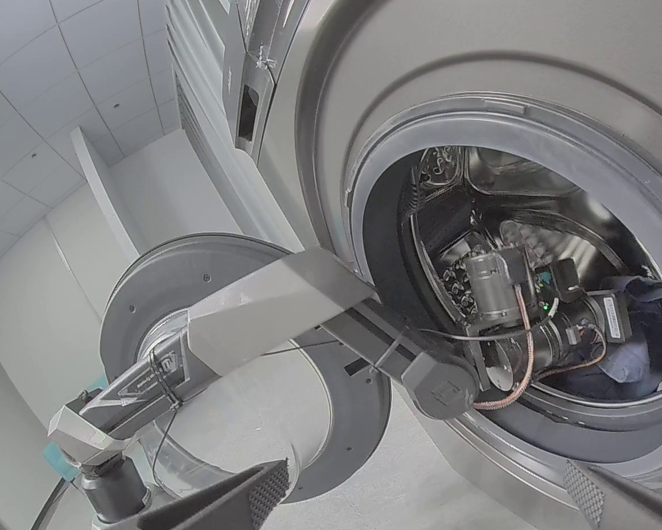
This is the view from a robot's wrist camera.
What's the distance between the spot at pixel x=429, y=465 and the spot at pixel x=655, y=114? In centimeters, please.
77.6 centimeters

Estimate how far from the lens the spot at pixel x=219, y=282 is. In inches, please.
14.4 inches, roughly.

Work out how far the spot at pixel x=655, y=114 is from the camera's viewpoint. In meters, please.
Depth: 0.053 meters.

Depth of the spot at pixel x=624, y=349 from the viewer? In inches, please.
7.6 inches from the camera.

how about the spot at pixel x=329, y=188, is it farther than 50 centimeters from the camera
No

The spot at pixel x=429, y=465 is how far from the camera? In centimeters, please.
That's 59.5 centimeters.

